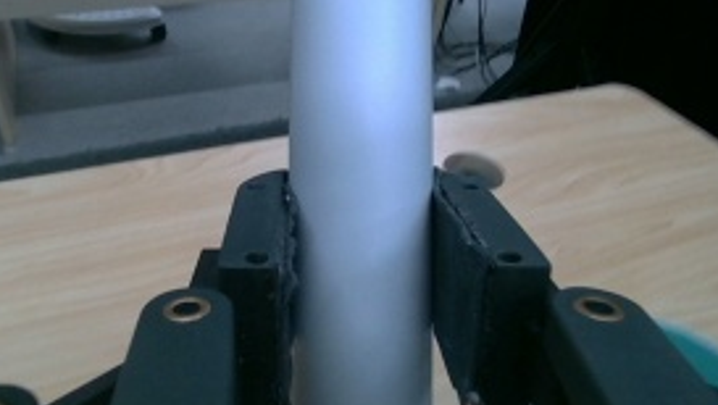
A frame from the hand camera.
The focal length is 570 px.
Relative to the camera, the spot at pixel column 6, row 290 sits at a depth of 31.6 cm.
Looking through the camera, the spot at pixel column 256, row 27 is about 196.9 cm away.
In camera coordinates, the spot at pixel column 608, row 395 has a depth of 5.9 cm.
Measured from the camera, the spot at pixel column 485, row 109 is 55.8 cm away.
The spot at pixel column 198, row 169 has a depth from the camera of 42.5 cm.
The estimated depth of the spot at pixel column 169, row 80 from the camera is 162.4 cm.
